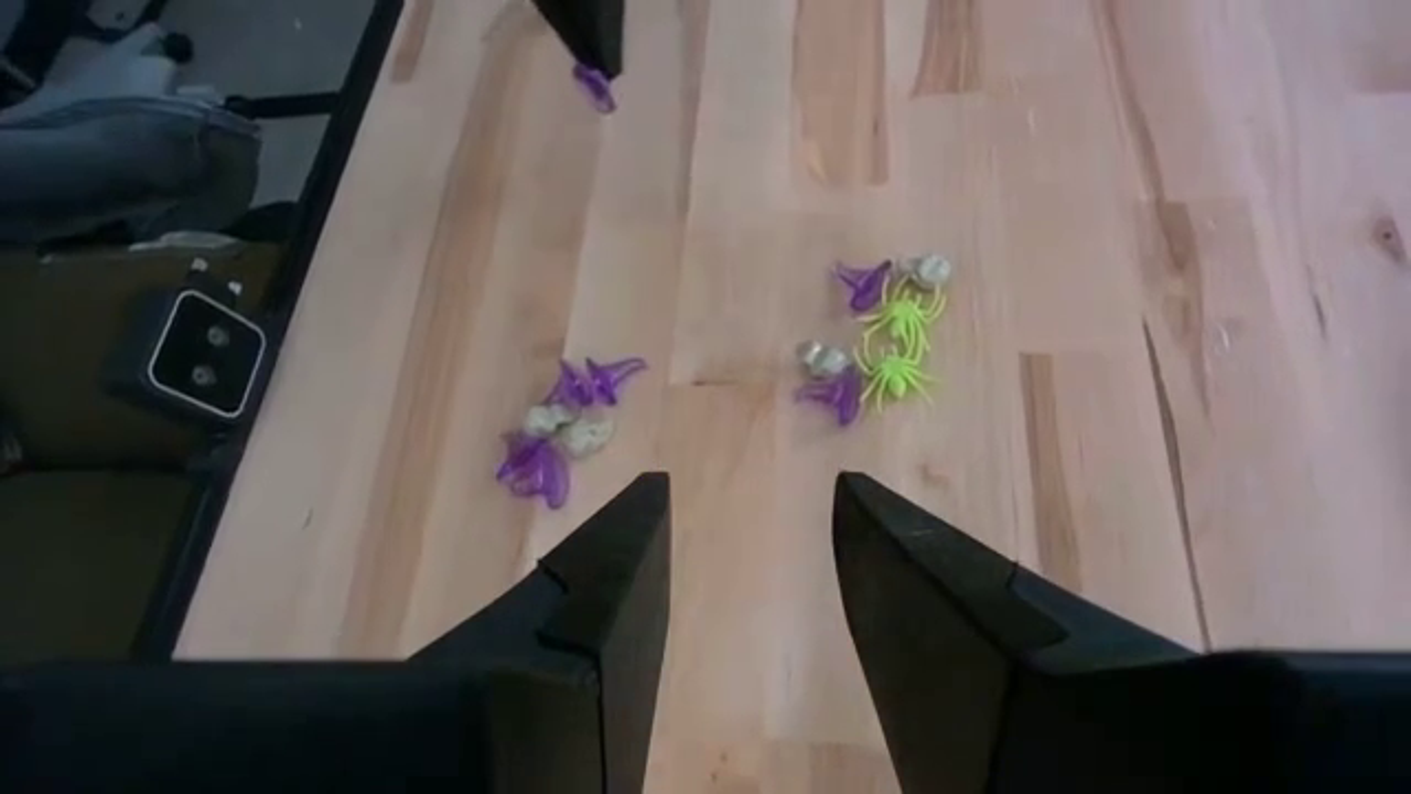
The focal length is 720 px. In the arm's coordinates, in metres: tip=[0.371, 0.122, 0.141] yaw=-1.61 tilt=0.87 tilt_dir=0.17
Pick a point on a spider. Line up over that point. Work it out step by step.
Spider: pixel (894, 373)
Going straight down, the gripper lands at: (837, 648)
Offset right in the image ≈ 0.028 m
Offset up in the image ≈ 0.094 m
Image right, in the arm's axes = (cos(yaw), sin(yaw)) = (cos(-1.61), sin(-1.61)) = (-0.039, -0.999)
Image up, in the arm's axes = (-sin(yaw), cos(yaw)) = (0.999, -0.039)
Move = offset right × image right + offset up × image up = 0.028 × (-0.039, -0.999) + 0.094 × (0.999, -0.039) = (0.093, -0.032) m
Goal = tip + move = (0.371, 0.122) + (0.093, -0.032) = (0.464, 0.090) m
Length of the move = √(0.093² + (-0.032)²) = 0.098 m
Lined up already (within 0.02 m)? 0.098 ≥ 0.02, so no
